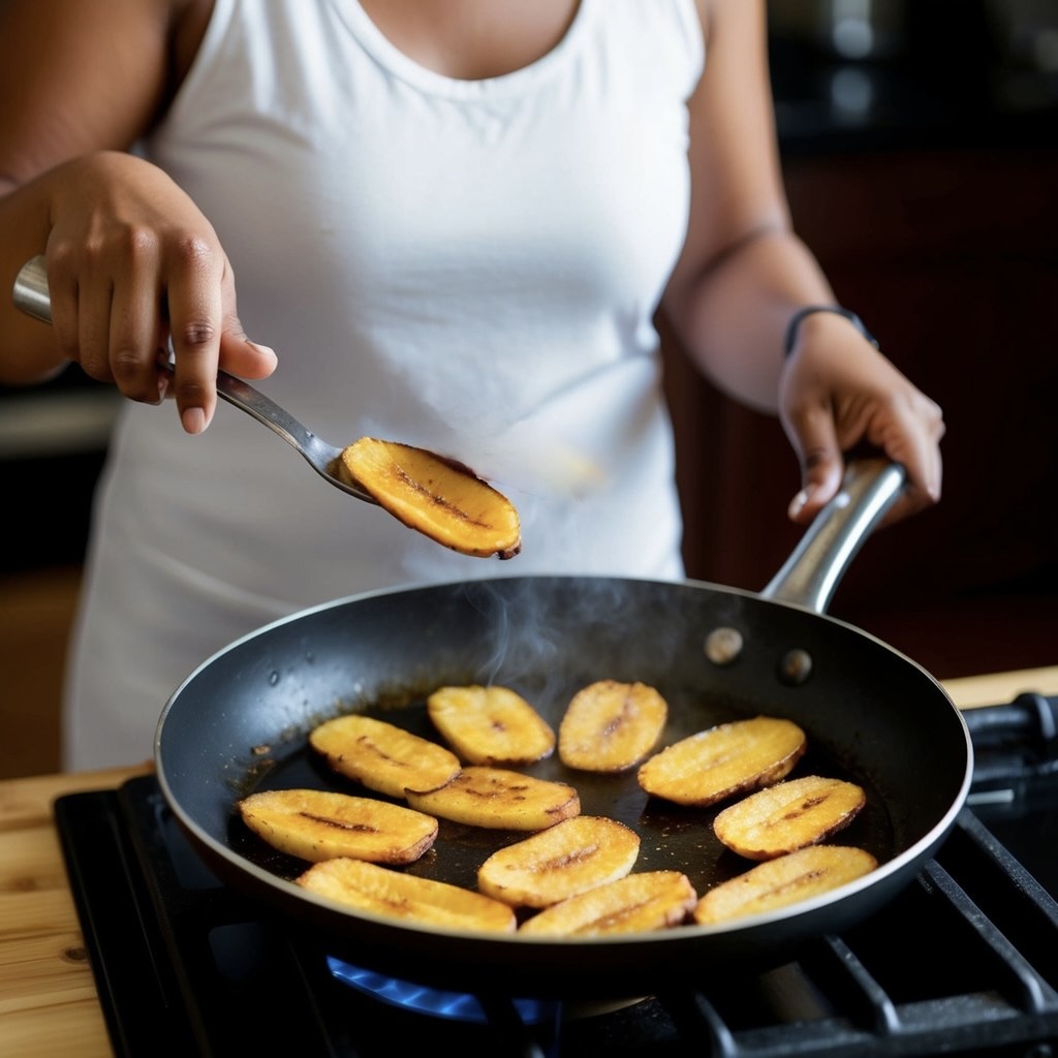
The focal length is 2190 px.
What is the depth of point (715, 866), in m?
0.818
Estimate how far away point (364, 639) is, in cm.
95.6
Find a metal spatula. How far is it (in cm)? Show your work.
Pixel: (226, 390)
Endpoints: (17, 278), (376, 500)
Size in the image = sqrt((376 - 17)^2 + (500 - 278)^2) = 422 px
Actual size: about 15.2 cm
Distance from the camera = focal length * actual size / size in the image = 2190 * 15.2 / 422 = 78.9 cm
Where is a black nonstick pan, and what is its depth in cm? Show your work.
Pixel: (549, 664)
Endpoints: (162, 773), (962, 721)
Size in the image = sqrt((962 - 162)^2 + (773 - 721)^2) = 802 px
Actual size: about 33.5 cm
Distance from the camera = focal length * actual size / size in the image = 2190 * 33.5 / 802 = 91.5 cm
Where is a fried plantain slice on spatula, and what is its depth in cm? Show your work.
Pixel: (433, 496)
Endpoints: (342, 449), (520, 542)
Size in the image = sqrt((520 - 342)^2 + (542 - 449)^2) = 201 px
Actual size: about 7.7 cm
Distance from the camera = focal length * actual size / size in the image = 2190 * 7.7 / 201 = 83.9 cm
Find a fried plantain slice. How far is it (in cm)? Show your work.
Pixel: (407, 897)
Endpoints: (304, 874), (516, 921)
Size in the image = sqrt((516 - 304)^2 + (921 - 874)^2) = 217 px
Actual size: about 7.6 cm
Distance from the camera = focal length * actual size / size in the image = 2190 * 7.6 / 217 = 76.7 cm
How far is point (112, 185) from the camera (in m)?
0.777
